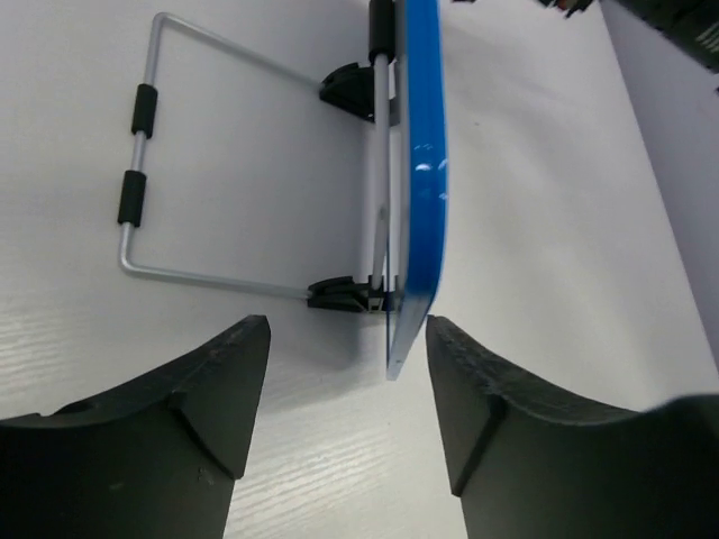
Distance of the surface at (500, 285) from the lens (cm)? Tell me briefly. Along the camera's viewing axis, the surface at (500, 285) is 37.6 centimetres out.
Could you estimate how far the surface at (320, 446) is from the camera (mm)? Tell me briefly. The distance between the lens and the surface at (320, 446) is 240 millimetres.
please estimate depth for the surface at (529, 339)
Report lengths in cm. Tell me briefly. The surface at (529, 339) lies at roughly 38.2 centimetres from the camera.
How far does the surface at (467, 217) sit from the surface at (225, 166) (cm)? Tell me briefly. Going straight from the surface at (225, 166) to the surface at (467, 217) covers 20.9 centimetres.
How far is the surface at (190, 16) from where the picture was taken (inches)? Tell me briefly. The surface at (190, 16) sits 10.3 inches from the camera.
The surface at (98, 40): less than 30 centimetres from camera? Yes
